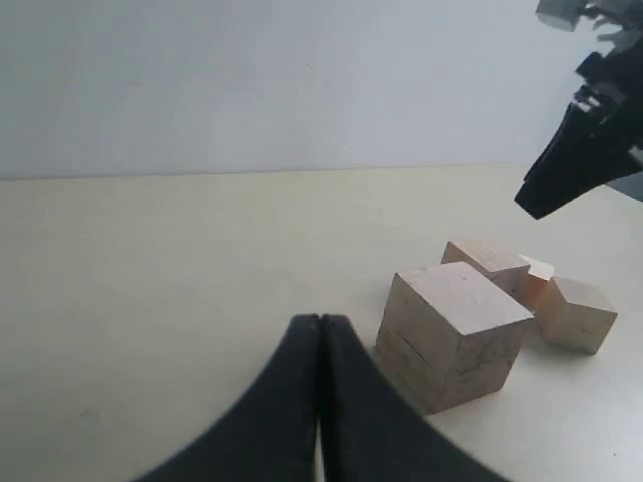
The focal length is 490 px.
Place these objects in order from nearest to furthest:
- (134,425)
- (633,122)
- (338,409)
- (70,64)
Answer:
1. (338,409)
2. (633,122)
3. (134,425)
4. (70,64)

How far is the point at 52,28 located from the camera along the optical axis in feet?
1.867

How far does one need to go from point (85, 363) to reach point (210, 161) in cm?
41.0

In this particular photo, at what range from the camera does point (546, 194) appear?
0.303 metres

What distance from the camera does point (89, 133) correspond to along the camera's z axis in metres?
0.643

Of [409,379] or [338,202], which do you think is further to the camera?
[338,202]

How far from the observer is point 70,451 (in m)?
0.310

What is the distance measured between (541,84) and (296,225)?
62.7 cm

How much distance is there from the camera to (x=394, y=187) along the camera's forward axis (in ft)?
2.648

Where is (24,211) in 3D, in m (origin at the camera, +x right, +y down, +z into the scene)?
(-0.330, -0.008, 0.559)

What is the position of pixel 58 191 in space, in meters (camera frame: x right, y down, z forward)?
(-0.321, -0.034, 0.613)

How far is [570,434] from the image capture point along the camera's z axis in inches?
15.05

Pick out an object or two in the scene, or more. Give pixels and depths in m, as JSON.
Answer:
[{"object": "largest cube", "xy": [457, 331], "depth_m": 0.347}, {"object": "smallest cube", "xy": [536, 276], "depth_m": 0.519}]

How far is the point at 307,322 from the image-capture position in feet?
0.361

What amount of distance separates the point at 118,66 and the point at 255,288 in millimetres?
342

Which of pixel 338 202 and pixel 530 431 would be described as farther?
pixel 338 202

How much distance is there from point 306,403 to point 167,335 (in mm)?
364

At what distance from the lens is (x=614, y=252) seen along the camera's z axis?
2.317ft
